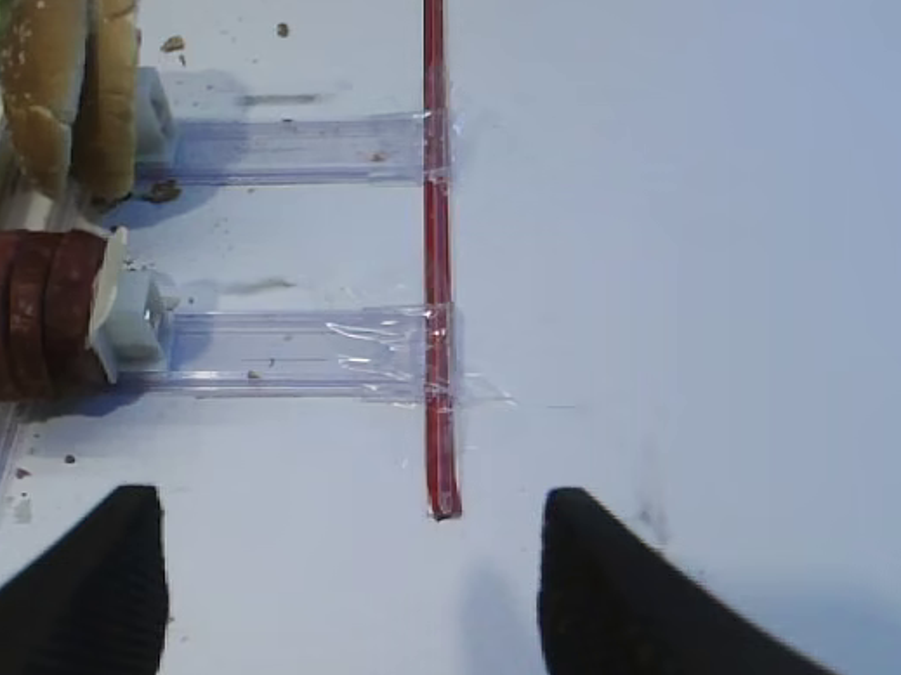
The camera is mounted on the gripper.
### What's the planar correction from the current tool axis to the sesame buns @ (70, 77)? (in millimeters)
99 millimeters to the left / 42 millimeters up

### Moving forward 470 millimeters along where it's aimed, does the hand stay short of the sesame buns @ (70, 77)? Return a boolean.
false

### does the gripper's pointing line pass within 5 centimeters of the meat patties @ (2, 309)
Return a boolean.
false

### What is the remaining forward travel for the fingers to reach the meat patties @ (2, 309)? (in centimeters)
16.8 centimeters

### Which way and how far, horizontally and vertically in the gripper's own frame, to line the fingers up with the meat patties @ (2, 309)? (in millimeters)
116 millimeters to the left / 28 millimeters down

